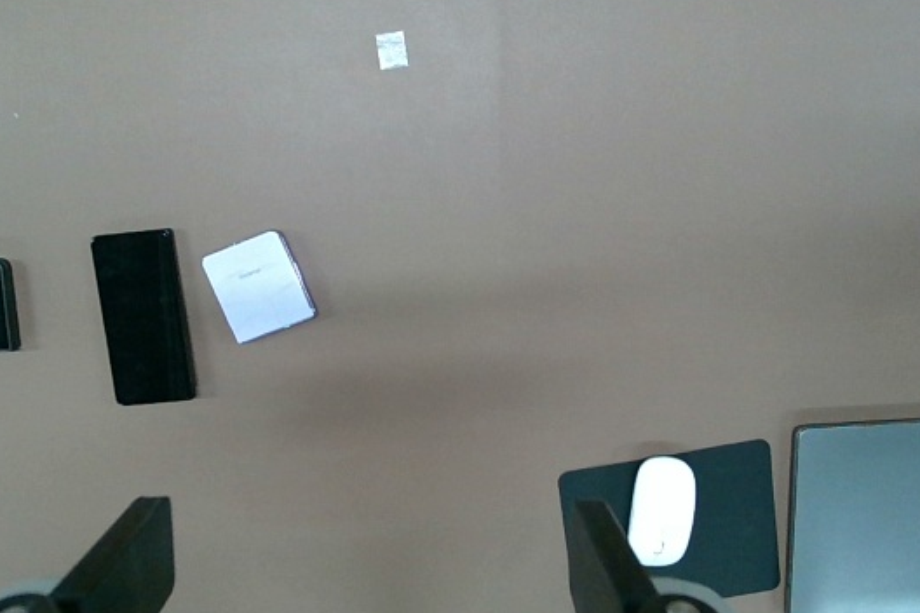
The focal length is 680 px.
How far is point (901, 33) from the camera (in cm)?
58.4
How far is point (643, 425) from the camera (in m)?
0.638
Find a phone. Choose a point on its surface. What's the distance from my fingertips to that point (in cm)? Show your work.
Where the fingertips would meet: pixel (372, 515), depth: about 16.4 cm
Phone: pixel (136, 262), depth: about 59.1 cm
Ahead = object depth - fingertip depth = 59.1 - 16.4 = 42.7 cm
Right of the fingertips: about -23.4 cm
Down from the fingertips: about -6.1 cm
Straight-line distance = sqrt(ahead^2 + right^2 + down^2) = sqrt(42.7^2 + (-23.4)^2 + (-6.1)^2) = 49.1 cm
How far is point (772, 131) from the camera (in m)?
0.596
